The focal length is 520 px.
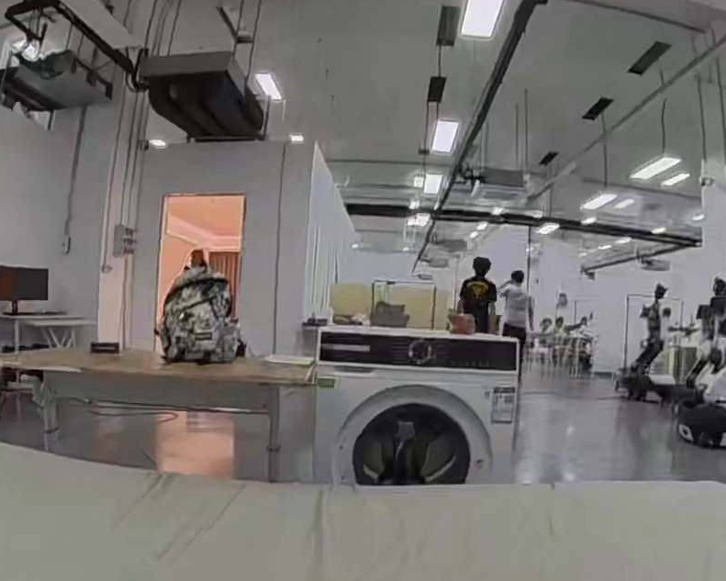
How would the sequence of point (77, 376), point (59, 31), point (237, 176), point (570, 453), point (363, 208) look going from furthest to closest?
point (363, 208) > point (237, 176) > point (59, 31) > point (570, 453) > point (77, 376)

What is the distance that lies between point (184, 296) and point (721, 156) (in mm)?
6933

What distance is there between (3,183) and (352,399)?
559.0cm

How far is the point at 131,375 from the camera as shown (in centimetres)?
130.1

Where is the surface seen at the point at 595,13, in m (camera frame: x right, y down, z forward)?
(3.033, -3.845, 6.037)

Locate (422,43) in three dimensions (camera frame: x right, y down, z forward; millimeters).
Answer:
(883, -3902, 7664)

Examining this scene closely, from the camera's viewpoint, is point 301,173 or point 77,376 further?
point 301,173

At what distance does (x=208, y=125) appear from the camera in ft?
20.036

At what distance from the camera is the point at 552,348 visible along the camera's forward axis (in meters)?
7.296

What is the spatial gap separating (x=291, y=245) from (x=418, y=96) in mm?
4052

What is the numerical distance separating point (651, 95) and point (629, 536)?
294.42 inches

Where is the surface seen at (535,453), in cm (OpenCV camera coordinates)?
(126.0, 117.5, 353.3)

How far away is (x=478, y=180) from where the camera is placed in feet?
26.887

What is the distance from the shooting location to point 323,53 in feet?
26.216

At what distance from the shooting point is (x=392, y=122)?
8.867m

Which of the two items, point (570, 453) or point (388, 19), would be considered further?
point (388, 19)

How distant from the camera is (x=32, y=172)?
5454 millimetres

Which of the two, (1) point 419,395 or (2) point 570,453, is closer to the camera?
(1) point 419,395

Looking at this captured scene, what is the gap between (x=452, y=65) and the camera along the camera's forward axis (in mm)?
8156

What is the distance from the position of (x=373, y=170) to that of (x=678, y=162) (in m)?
4.942

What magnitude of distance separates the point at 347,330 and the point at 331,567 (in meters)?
0.932

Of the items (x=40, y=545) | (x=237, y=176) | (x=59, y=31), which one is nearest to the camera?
(x=40, y=545)

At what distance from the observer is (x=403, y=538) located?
685 mm
